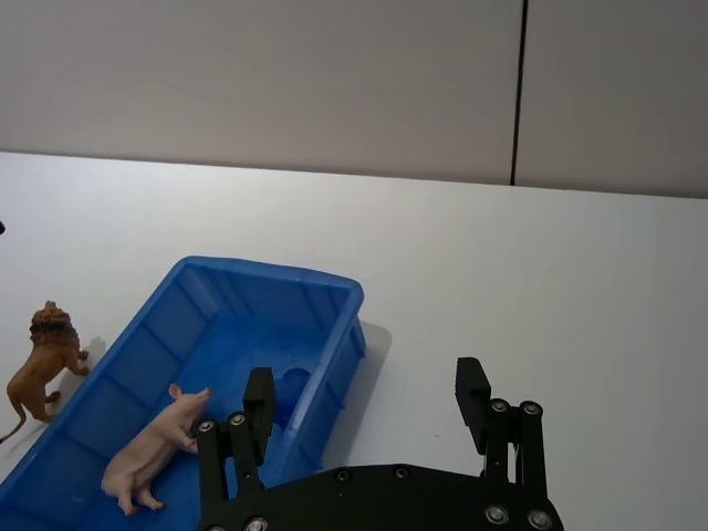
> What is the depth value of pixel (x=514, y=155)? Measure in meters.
0.462 meters or so.
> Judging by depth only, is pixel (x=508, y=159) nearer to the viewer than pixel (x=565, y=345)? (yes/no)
no
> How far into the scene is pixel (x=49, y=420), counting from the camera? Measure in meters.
It's 0.383 meters away.
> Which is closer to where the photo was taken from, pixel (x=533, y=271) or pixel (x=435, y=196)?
The closer one is pixel (x=533, y=271).
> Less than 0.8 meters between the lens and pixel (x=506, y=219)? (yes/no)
yes
